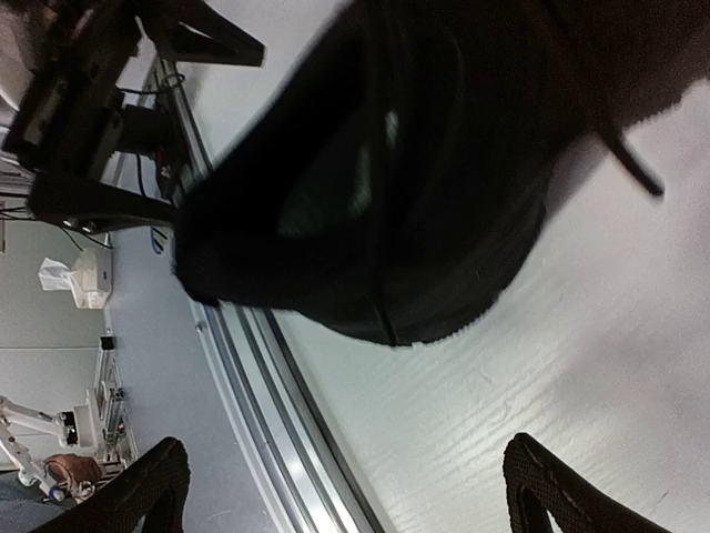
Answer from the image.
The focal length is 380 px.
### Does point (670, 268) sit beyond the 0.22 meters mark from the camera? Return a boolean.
False

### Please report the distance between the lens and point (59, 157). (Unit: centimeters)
I'd say 15.0 centimeters.

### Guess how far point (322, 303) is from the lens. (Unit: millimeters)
Somewhere near 106 millimeters.

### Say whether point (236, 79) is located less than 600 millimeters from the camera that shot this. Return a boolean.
True

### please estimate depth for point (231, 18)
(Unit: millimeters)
Close to 377 millimeters.

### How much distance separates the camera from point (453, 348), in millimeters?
I'd estimate 168 millimeters.

